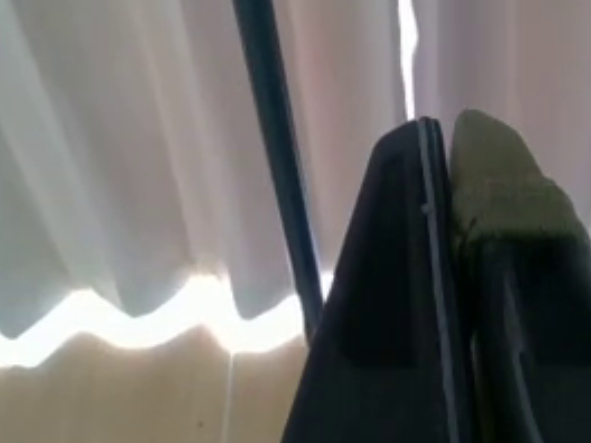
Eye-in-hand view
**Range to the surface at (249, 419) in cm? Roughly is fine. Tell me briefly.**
99 centimetres from the camera.

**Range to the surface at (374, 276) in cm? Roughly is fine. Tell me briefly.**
10 centimetres from the camera.

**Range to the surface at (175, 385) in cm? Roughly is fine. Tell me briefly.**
104 centimetres from the camera.

